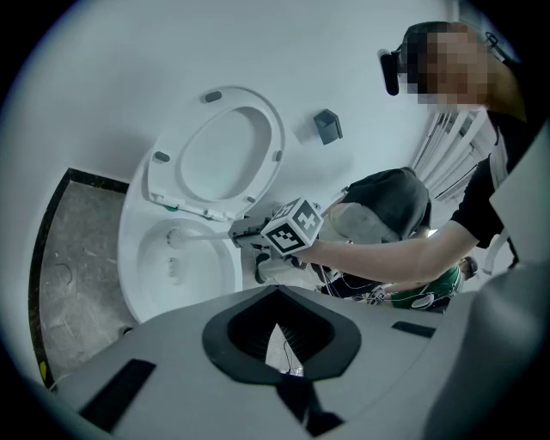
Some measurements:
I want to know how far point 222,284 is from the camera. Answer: ~44 centimeters
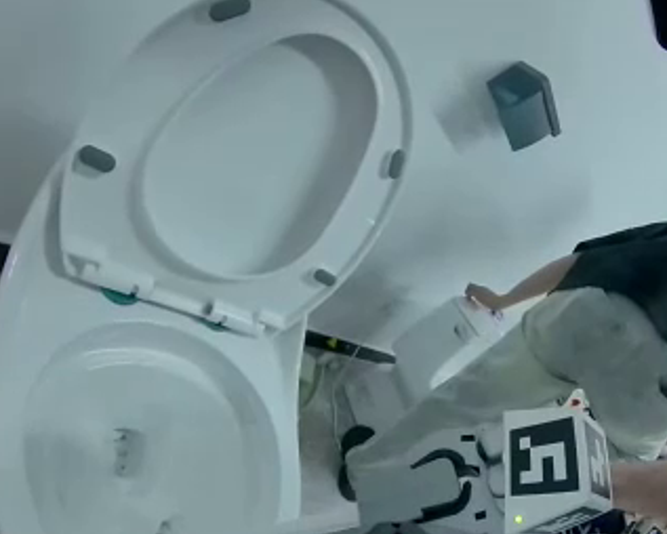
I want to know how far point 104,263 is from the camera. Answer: ~36 centimeters
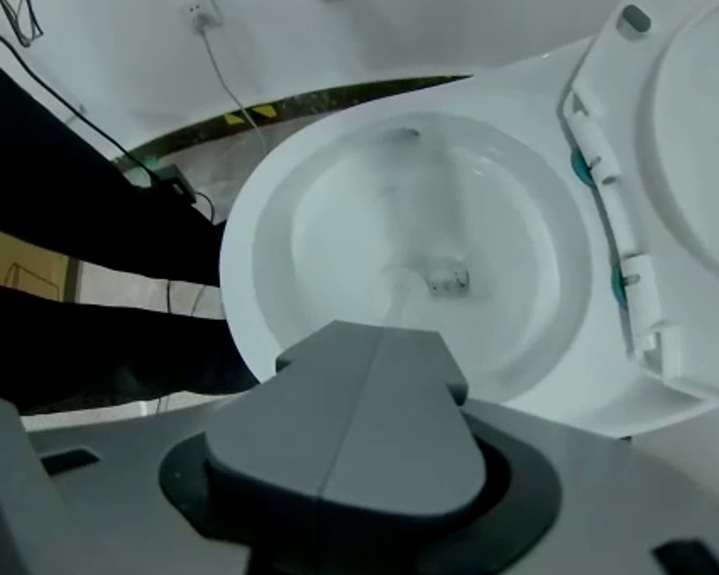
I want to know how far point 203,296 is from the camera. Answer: ~67 centimeters
